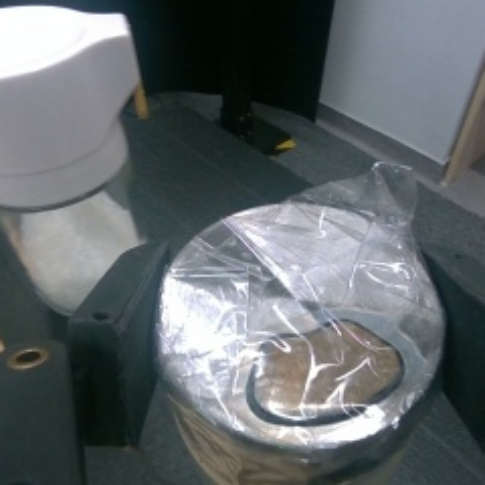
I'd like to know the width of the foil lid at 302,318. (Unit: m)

About 0.056 m

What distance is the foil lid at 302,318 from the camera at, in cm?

About 8.5 cm

